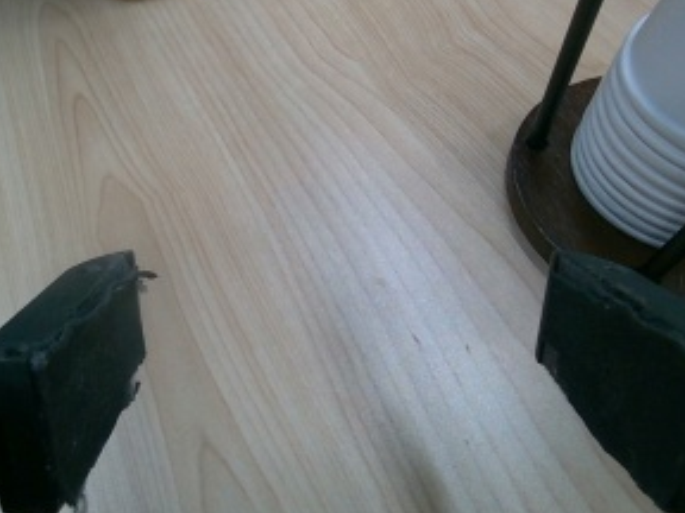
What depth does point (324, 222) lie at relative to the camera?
0.688ft

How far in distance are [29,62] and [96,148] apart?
81 mm

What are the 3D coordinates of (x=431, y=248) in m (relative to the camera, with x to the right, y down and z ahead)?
(0.034, -0.003, 0.203)

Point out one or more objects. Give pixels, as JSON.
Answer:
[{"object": "dark wire holder", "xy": [555, 205]}]

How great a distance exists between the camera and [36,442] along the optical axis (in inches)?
2.40

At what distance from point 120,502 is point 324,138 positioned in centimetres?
16.2

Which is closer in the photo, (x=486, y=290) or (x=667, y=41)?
(x=667, y=41)

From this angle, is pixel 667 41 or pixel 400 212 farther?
pixel 400 212

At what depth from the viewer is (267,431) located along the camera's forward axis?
0.17 meters

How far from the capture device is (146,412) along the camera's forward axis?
17.4 cm

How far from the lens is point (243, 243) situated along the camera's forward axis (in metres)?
0.21

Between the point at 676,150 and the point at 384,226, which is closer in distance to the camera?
the point at 676,150

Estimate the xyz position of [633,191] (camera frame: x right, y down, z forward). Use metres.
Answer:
(0.094, -0.021, 0.176)

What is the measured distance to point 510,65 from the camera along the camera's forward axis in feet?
0.82

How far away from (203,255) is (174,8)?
0.536 ft

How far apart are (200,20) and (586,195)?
212 mm

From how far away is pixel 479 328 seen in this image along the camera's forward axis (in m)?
0.19

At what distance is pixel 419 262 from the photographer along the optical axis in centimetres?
20.0
